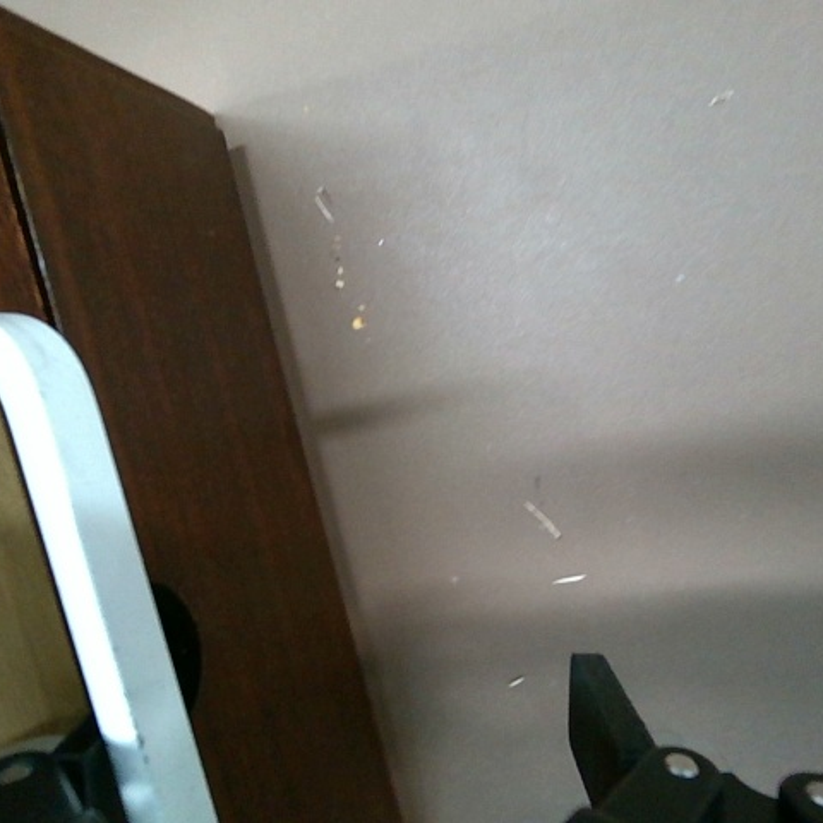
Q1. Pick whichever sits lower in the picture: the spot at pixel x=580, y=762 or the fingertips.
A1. the spot at pixel x=580, y=762

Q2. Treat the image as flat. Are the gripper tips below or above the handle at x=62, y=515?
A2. below

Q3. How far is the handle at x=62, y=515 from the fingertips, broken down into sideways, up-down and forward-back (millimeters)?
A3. 51 mm to the left, 50 mm up, 46 mm back

